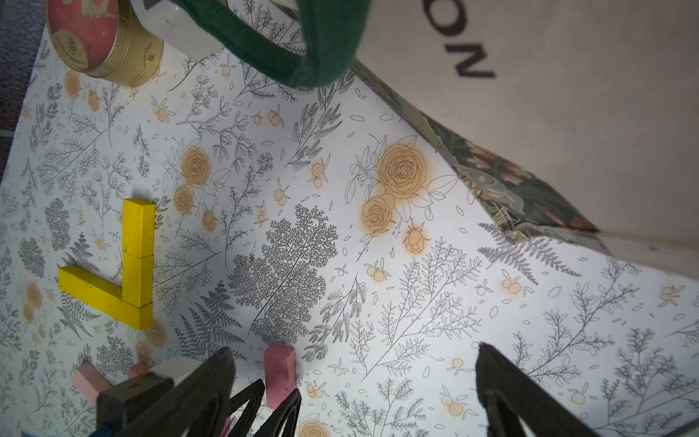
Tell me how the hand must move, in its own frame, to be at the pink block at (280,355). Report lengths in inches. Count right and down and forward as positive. (-3.0, 5.6, 4.2)
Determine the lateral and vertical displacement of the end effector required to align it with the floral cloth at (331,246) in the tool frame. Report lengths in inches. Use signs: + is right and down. (-0.9, 1.5)
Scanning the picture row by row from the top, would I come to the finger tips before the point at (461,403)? yes
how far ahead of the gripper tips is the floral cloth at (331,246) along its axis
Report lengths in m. 0.139
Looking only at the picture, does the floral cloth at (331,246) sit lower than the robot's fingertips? no
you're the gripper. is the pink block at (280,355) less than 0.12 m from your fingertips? no
